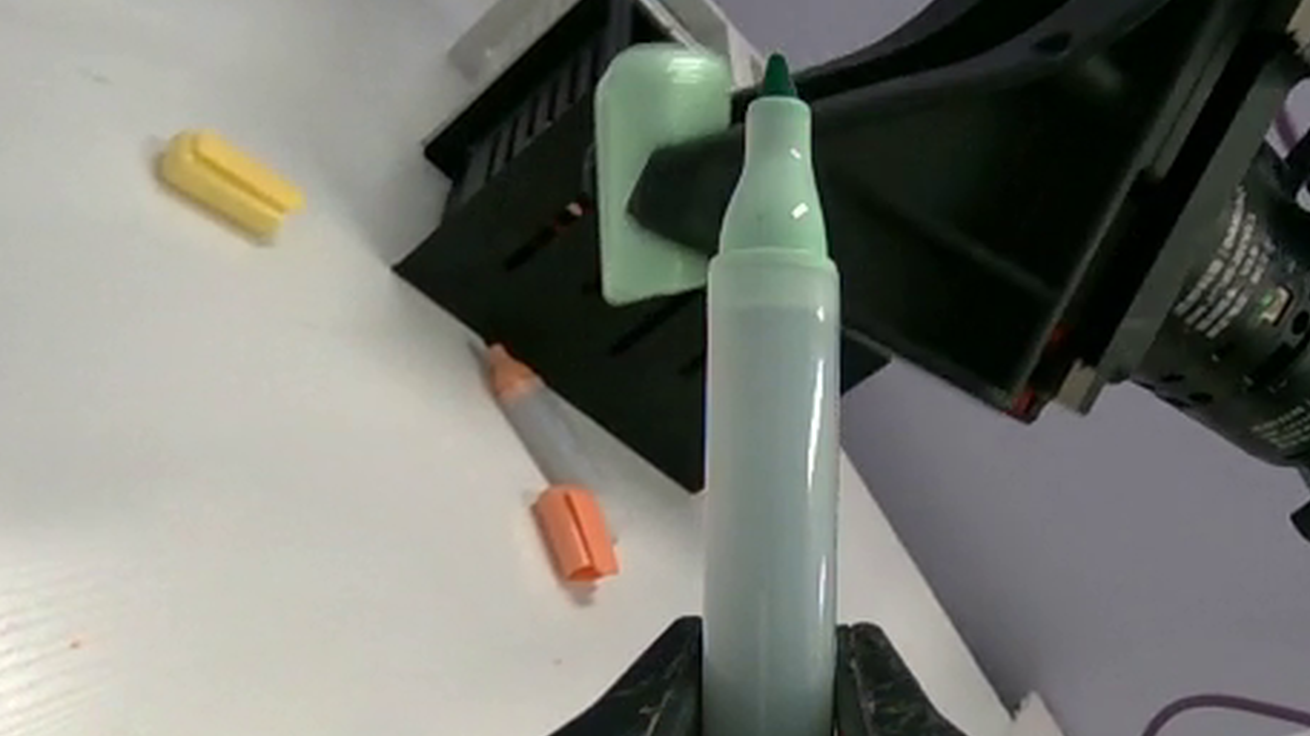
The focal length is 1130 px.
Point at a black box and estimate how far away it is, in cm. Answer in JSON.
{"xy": [540, 244], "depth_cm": 47.8}
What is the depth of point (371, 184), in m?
0.494
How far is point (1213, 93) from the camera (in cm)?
21.4
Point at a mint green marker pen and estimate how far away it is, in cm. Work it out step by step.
Pixel: (769, 534)
Opposite edges: (706, 536), (835, 537)
Size in the image = sqrt((835 - 706)**2 + (537 - 536)**2) = 129 px
Real size ~ 1.4 cm
Depth = focal length * real size / size in the image = 1130 * 1.4 / 129 = 12.3 cm
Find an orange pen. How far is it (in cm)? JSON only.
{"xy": [511, 376], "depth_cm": 48.6}
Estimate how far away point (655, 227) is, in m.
0.193
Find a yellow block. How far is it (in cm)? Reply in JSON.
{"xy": [227, 184], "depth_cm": 39.4}
